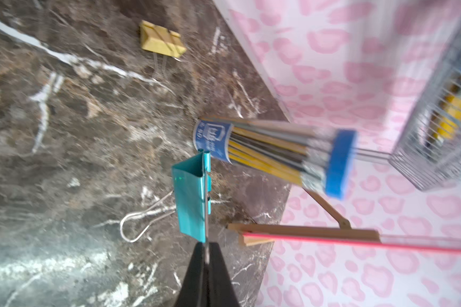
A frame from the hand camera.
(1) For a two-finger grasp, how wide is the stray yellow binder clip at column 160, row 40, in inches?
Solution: 1.2
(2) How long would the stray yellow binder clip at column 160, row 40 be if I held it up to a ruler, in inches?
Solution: 2.2
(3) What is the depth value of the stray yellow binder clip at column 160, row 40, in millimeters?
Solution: 206
